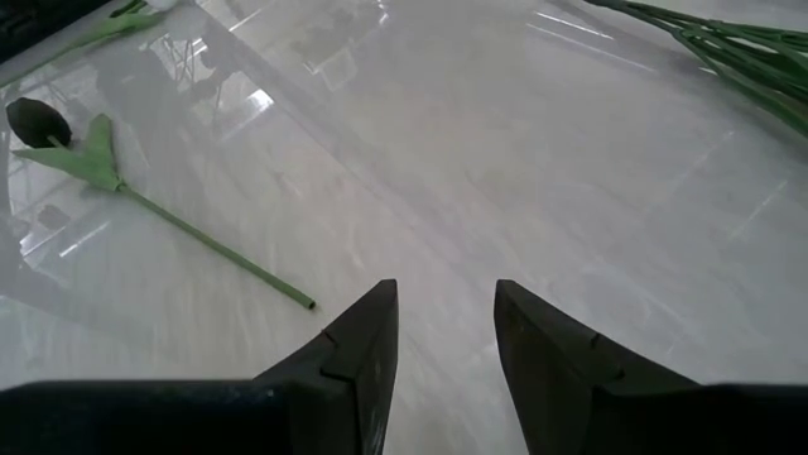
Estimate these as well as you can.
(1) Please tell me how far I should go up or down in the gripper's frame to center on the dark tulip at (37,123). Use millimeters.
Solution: 24 up
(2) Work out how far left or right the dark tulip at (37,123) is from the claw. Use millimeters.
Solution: 291 to the left
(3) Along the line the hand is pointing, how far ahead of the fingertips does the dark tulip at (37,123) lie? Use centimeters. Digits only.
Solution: 21.5
